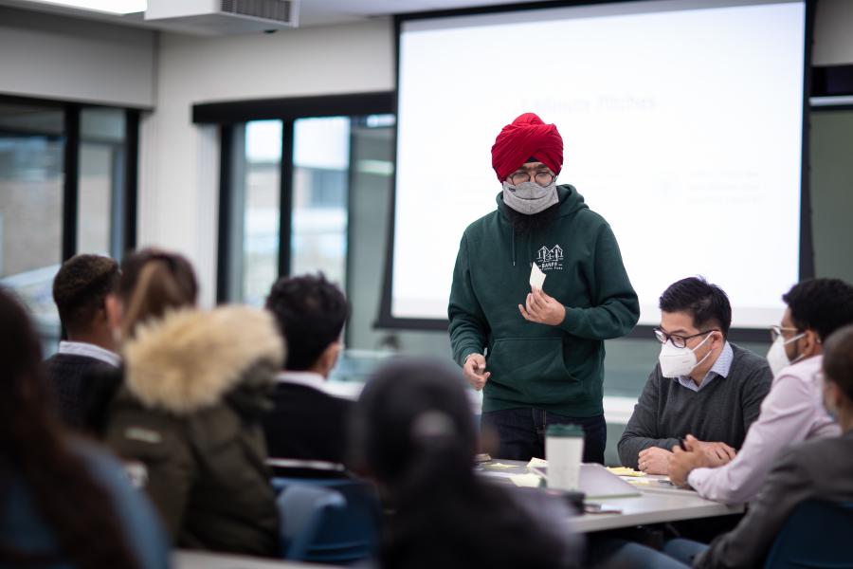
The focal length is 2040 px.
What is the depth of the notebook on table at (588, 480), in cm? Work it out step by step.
Edge pixels: (530, 467), (640, 493)
True size: about 29.0 cm
Apparent size = sqrt((640 - 530)^2 + (493 - 467)^2) = 113 px
Distance = focal length * true size / apparent size = 2040 * 29.0 / 113 = 523.5 cm
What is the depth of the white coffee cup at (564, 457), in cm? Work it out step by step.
Edge pixels: (563, 423), (563, 490)
True size: about 16.1 cm
Apparent size = 490 - 423 = 67 px
Distance = focal length * true size / apparent size = 2040 * 16.1 / 67 = 490.2 cm
